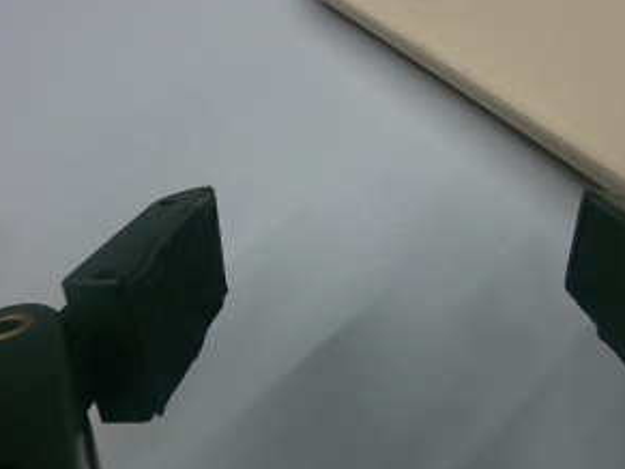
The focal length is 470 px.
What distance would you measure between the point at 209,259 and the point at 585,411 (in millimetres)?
91

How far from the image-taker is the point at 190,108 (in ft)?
0.61

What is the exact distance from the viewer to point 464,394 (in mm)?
109

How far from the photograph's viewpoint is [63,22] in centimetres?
24.1

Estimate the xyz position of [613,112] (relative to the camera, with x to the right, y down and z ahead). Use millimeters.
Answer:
(92, -37, 132)

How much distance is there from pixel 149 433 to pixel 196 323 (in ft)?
0.17

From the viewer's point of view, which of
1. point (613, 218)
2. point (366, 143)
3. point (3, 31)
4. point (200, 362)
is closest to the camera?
point (613, 218)

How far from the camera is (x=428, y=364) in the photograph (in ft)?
0.38

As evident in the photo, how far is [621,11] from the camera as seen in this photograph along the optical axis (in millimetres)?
151

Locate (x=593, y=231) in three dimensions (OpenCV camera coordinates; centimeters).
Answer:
(5.7, -0.1, 8.8)

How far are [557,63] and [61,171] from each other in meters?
0.18

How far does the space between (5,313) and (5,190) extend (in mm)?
133

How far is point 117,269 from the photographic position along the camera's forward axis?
2.93 inches

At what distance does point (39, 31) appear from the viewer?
24.2 cm

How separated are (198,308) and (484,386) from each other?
69mm

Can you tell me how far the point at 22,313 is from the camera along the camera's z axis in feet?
0.25

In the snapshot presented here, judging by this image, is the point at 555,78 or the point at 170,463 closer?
the point at 170,463

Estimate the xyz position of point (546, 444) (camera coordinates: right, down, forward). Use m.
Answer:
(0.053, 0.048, 0.099)

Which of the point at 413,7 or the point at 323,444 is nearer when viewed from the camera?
the point at 323,444

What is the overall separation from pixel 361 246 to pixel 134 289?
0.08 metres

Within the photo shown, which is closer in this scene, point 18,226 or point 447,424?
point 447,424

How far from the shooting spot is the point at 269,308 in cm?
13.5

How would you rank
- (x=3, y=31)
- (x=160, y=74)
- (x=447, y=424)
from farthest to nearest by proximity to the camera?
(x=3, y=31), (x=160, y=74), (x=447, y=424)
